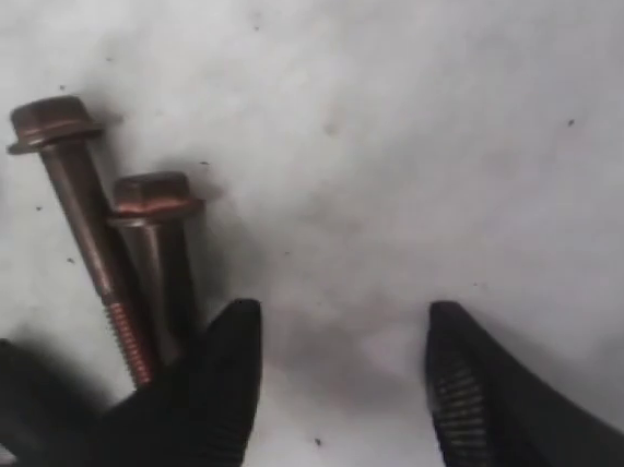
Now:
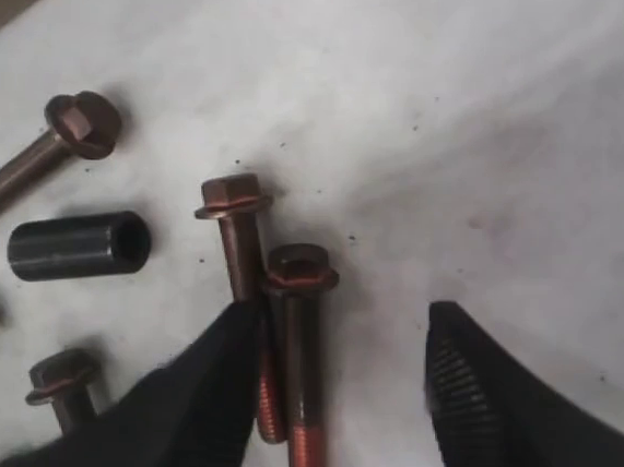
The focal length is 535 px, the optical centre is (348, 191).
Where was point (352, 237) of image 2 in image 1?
[205, 162]
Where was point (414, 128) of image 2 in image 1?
[256, 28]
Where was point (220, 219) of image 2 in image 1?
[41, 152]
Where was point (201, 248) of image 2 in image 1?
[35, 193]
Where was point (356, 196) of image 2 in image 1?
[203, 114]
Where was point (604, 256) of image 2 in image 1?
[475, 150]
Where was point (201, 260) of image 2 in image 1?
[38, 207]
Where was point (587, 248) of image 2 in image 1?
[456, 143]
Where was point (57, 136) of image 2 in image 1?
out of view
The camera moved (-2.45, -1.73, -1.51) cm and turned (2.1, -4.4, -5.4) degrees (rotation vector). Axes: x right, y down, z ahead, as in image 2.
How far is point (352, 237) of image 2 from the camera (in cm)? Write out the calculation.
Match in image 1: (205, 162)
Lens distortion: small
Without the rotation = (205, 162) rotated by (-2.1, 4.4, 5.4) degrees = (251, 171)
Shift in x = 251 - 352 = -101 px
Pixels from centre = 251 - 348 = -97 px
Depth = (focal length * move right - pixels from centre * move ahead) / shift = (535 * (-2.45) - (-97) * (-1.51)) / (-101) = (-1310.75 - 146.47) / (-101) = -1457.22 / (-101) = 14.4 cm
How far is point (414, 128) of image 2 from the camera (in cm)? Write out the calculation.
Match in image 1: (256, 28)
Lens distortion: small
Without the rotation = (256, 28) rotated by (-2.1, 4.4, 5.4) degrees = (313, 45)
Shift in x = 313 - 414 = -101 px
Pixels from centre = 313 - 348 = -35 px
Depth = (focal length * move right - pixels from centre * move ahead) / shift = (535 * (-2.45) - (-35) * (-1.51)) / (-101) = (-1310.75 - 52.85) / (-101) = -1363.6 / (-101) = 13.5 cm
